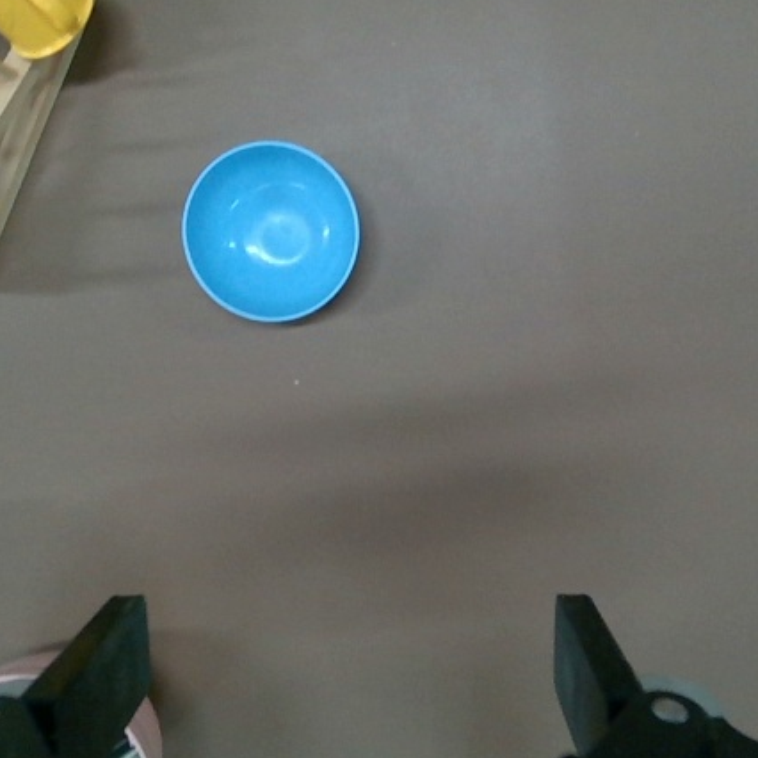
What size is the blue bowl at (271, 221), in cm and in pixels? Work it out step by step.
Physical span: about 13.8 cm
Edge pixels: (270, 141), (270, 321)
Span in the image = 321 - 141 = 180 px
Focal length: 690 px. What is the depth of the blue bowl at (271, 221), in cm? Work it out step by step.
Depth = focal length * physical span / span in the image = 690 * 13.8 / 180 = 52.9 cm
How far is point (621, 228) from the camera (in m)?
0.56
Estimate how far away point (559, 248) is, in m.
0.57
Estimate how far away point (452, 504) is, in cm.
60.2
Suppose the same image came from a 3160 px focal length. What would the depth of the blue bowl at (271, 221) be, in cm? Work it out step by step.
Depth = focal length * physical span / span in the image = 3160 * 13.8 / 180 = 242.3 cm
